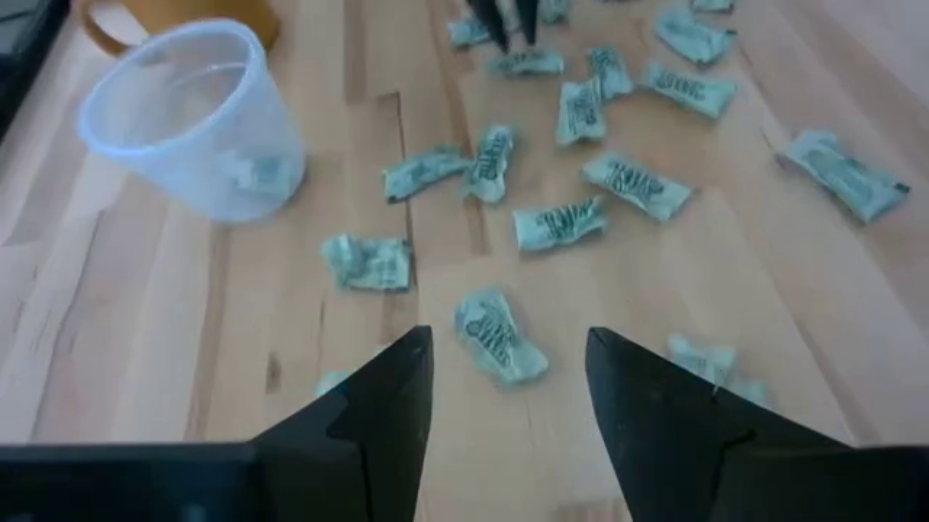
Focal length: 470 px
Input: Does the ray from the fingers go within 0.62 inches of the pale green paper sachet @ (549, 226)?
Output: no
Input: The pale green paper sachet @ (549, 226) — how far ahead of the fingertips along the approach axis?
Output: 146 millimeters
